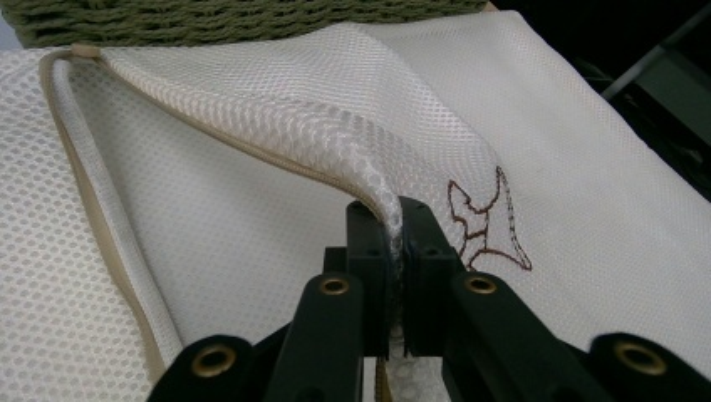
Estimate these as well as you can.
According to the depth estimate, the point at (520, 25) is 36.0 cm from the camera.
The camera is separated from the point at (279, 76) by 24.0 cm.
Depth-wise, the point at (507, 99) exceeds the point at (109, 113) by 11.9 cm.
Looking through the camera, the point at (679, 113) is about 130.2 cm away.
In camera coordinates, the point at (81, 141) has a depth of 18.1 cm.
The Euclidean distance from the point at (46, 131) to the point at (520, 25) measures 39.1 cm.
